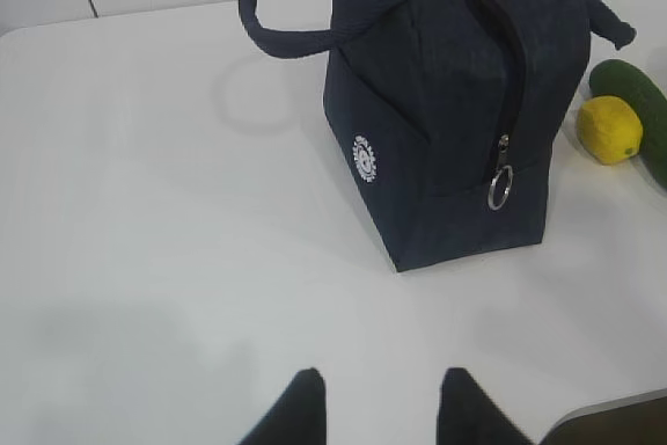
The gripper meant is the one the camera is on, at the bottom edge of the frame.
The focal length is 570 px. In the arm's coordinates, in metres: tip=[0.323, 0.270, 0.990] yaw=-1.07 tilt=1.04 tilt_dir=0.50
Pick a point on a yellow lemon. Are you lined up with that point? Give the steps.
Yellow lemon: pixel (608, 126)
Going straight down, the gripper lands: below the image
Gap right in the image ≈ 0.192 m
Gap up in the image ≈ 0.335 m
Image right, in the arm's axes = (cos(yaw), sin(yaw)) = (cos(-1.07), sin(-1.07)) = (0.480, -0.877)
Image up, in the arm's axes = (-sin(yaw), cos(yaw)) = (0.877, 0.480)
Move = gap right × image right + gap up × image up = 0.192 × (0.480, -0.877) + 0.335 × (0.877, 0.480) = (0.386, -0.008) m
New position = tip + move = (0.323, 0.270) + (0.386, -0.008) = (0.709, 0.262) m
Distance to move = √(0.386² + (-0.008)²) = 0.386 m
Lined up (within 0.02 m)? 0.386 ≥ 0.02, so no
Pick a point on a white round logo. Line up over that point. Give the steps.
White round logo: pixel (364, 155)
Going straight down, the gripper lands: below the image
Gap right in the image ≈ -0.008 m
Gap up in the image ≈ 0.264 m
Image right, in the arm's axes = (cos(yaw), sin(yaw)) = (cos(-1.07), sin(-1.07)) = (0.480, -0.877)
Image up, in the arm's axes = (-sin(yaw), cos(yaw)) = (0.877, 0.480)
Move = gap right × image right + gap up × image up = -0.008 × (0.480, -0.877) + 0.264 × (0.877, 0.480) = (0.228, 0.134) m
New position = tip + move = (0.323, 0.270) + (0.228, 0.134) = (0.551, 0.404) m
Distance to move = √(0.228² + 0.134²) = 0.264 m
Lined up before moving (within 0.02 m)? 0.264 ≥ 0.02, so no
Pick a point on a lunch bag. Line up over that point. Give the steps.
Lunch bag: pixel (448, 93)
Going straight down, the gripper lands: below the image
Gap right in the image ≈ 0.039 m
Gap up in the image ≈ 0.221 m
Image right, in the arm's axes = (cos(yaw), sin(yaw)) = (cos(-1.07), sin(-1.07)) = (0.480, -0.877)
Image up, in the arm's axes = (-sin(yaw), cos(yaw)) = (0.877, 0.480)
Move = gap right × image right + gap up × image up = 0.039 × (0.480, -0.877) + 0.221 × (0.877, 0.480) = (0.213, 0.072) m
New position = tip + move = (0.323, 0.270) + (0.213, 0.072) = (0.536, 0.342) m
Distance to move = √(0.213² + 0.072²) = 0.225 m
Lined up before moving (within 0.02 m)? 0.225 ≥ 0.02, so no
